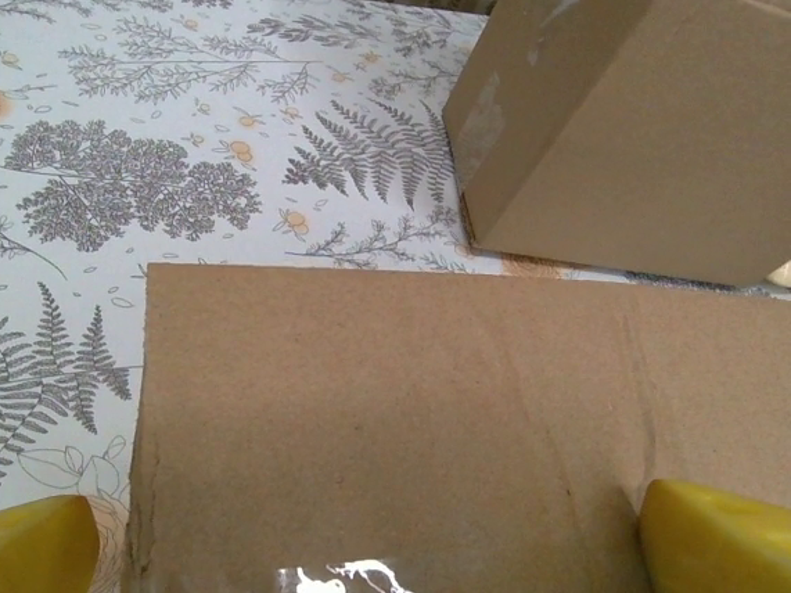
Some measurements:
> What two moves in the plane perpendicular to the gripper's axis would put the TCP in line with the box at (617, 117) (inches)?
right: 4.8 inches, then up: 1.9 inches
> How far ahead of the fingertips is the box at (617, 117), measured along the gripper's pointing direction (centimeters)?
20.0 centimeters
